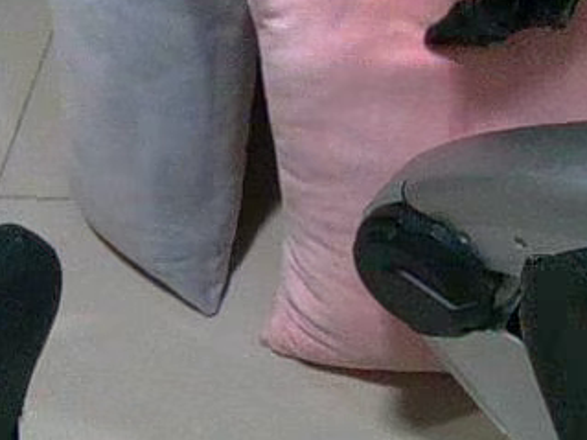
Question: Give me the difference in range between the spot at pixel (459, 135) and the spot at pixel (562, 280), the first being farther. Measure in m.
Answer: 0.406

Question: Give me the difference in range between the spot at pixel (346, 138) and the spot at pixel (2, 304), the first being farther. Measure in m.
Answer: 0.449

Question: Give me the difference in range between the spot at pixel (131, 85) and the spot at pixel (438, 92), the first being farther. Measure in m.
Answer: 0.121

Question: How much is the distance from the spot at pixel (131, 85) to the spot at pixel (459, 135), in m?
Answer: 0.268

